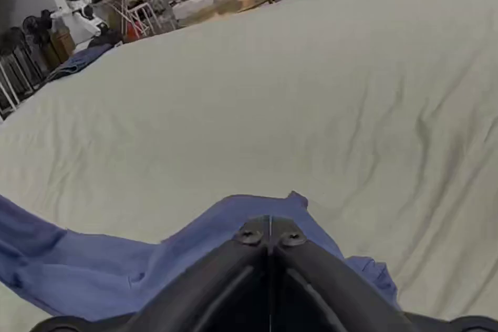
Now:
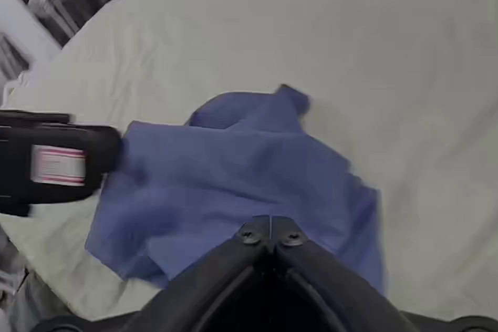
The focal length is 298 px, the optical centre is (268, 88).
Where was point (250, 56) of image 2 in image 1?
[161, 170]
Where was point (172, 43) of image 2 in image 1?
[102, 144]
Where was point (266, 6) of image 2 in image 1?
[180, 123]
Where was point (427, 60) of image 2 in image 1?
[286, 185]
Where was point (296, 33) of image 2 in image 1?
[198, 153]
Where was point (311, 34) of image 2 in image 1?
[208, 156]
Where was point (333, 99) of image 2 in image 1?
hidden
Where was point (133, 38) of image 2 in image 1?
[70, 130]
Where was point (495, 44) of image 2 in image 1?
[341, 173]
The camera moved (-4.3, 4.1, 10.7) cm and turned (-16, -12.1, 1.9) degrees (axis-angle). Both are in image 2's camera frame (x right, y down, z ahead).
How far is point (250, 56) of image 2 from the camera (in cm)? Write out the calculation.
Same point in image 1: (161, 170)
Lens distortion: too large to triangulate
Estimated depth: about 36.3 cm
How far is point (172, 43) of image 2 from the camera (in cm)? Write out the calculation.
Same point in image 1: (102, 144)
Lens distortion: too large to triangulate
Estimated depth: about 50.5 cm
